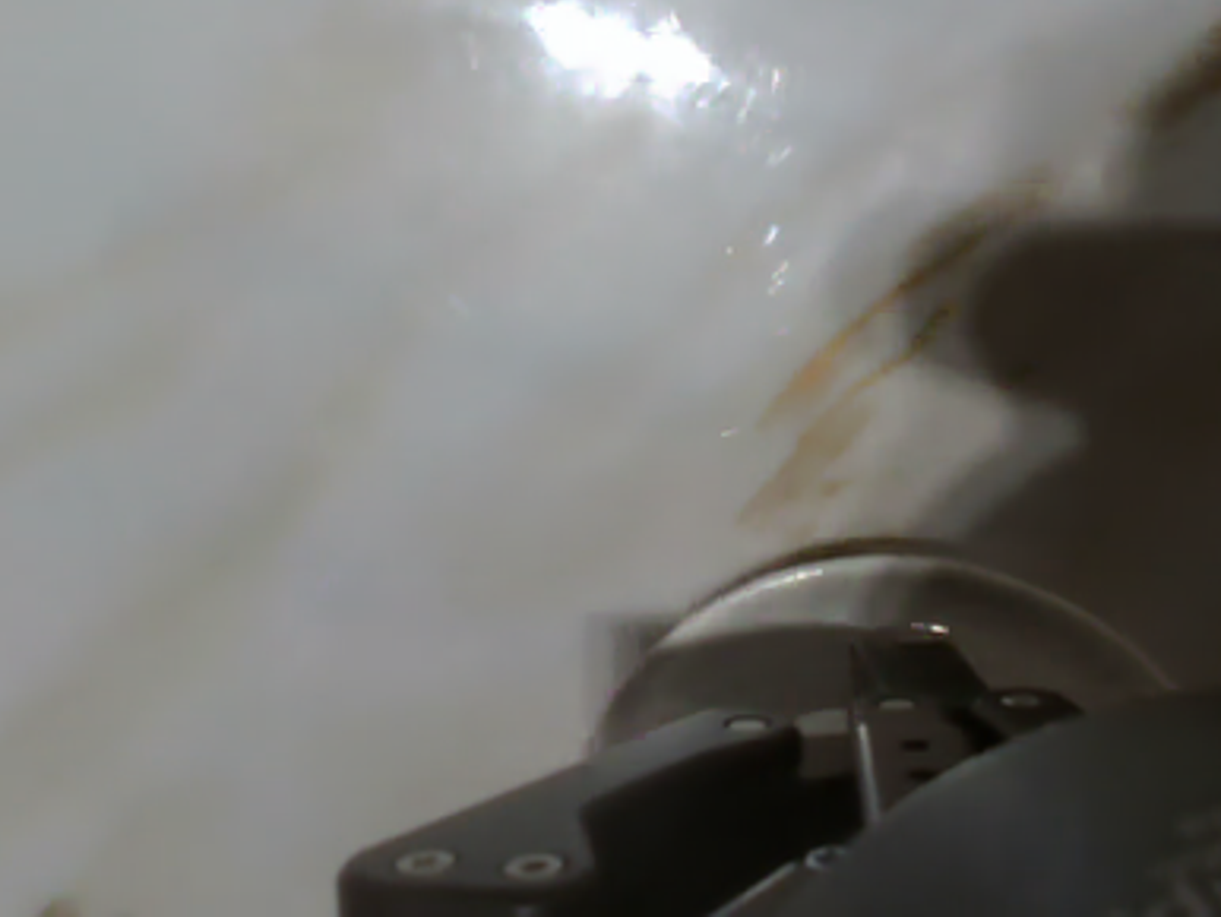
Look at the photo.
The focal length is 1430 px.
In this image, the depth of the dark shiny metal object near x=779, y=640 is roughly 8.6in.
